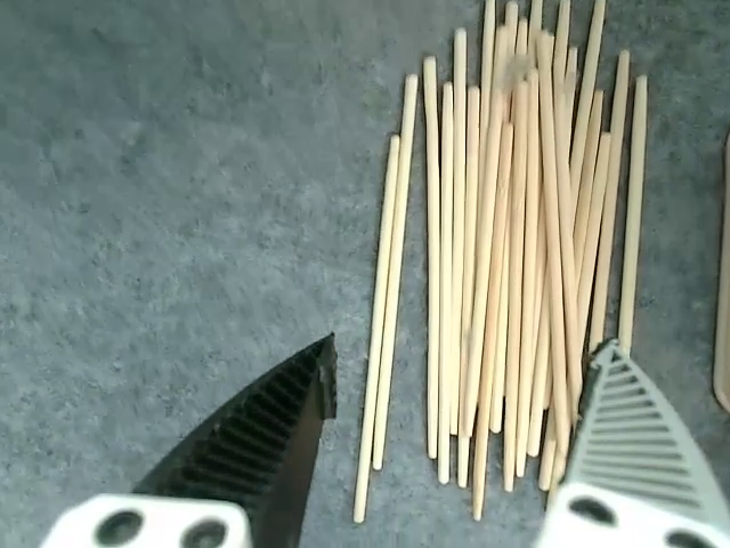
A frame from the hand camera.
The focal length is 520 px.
> please estimate depth for the wooden chopsticks @ (513, 252)
Roughly is fine.
The camera depth at the wooden chopsticks @ (513, 252) is 9 inches.
> distance from the spot at pixel (345, 484) to the spot at pixel (136, 356)? Roughly is fine.
The distance of the spot at pixel (345, 484) from the spot at pixel (136, 356) is about 5 inches.
> Depth reading at the spot at pixel (494, 215)? Roughly is fine.
The spot at pixel (494, 215) has a depth from the camera of 9 inches.
> Checking: how far is the spot at pixel (237, 243) from the wooden chopsticks @ (513, 252)? Roughly is fine.
Taking depth into account, the spot at pixel (237, 243) and the wooden chopsticks @ (513, 252) are 5 inches apart.
